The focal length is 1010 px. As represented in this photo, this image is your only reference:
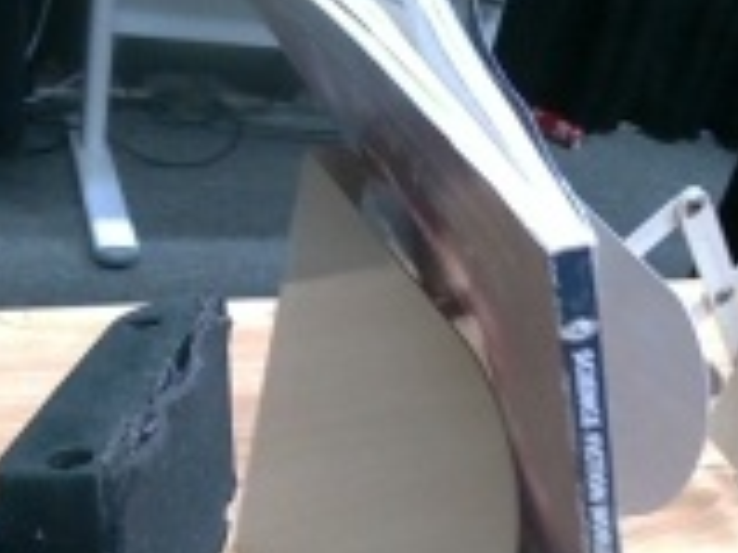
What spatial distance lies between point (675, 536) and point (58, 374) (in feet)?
0.935

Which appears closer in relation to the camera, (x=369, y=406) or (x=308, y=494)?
(x=369, y=406)

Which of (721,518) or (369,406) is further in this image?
(721,518)

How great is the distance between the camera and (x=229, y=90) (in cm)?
232.1

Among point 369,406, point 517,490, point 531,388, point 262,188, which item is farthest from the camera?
point 262,188

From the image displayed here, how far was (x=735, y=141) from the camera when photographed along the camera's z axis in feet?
8.851

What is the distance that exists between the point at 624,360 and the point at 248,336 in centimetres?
22.4

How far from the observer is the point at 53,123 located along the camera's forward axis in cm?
199.7

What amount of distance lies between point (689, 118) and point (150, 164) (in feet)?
4.720

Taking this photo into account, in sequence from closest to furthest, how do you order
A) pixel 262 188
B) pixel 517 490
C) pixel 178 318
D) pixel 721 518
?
pixel 178 318, pixel 517 490, pixel 721 518, pixel 262 188

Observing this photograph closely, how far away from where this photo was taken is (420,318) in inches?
9.80

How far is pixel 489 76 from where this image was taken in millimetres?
176

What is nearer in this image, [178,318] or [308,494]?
[178,318]

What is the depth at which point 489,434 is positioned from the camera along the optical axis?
0.225 meters

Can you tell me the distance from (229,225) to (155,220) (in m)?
0.132

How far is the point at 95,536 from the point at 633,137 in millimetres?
2690

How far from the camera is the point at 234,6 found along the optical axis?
1890 millimetres

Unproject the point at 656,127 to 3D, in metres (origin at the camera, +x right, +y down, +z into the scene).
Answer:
(0.760, -0.390, 2.643)

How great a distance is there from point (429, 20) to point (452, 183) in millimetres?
46

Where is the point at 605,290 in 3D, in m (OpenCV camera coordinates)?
(0.080, 0.005, 0.336)

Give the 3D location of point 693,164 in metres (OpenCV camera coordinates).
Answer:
(0.840, -0.286, 2.582)

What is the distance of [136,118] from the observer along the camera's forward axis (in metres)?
2.104

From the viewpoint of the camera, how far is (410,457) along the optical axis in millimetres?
258
